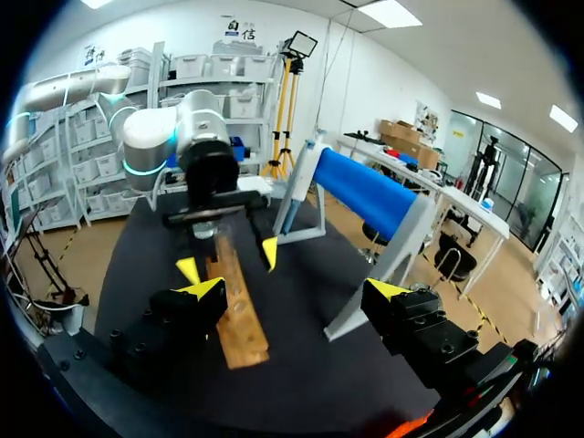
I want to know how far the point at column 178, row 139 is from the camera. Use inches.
10 in.
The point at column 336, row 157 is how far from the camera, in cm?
32 cm.
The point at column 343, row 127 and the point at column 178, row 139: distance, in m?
2.90 m.
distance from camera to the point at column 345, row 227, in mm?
2018 mm.
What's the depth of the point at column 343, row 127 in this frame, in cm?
271 cm.
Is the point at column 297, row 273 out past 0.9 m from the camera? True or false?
False.
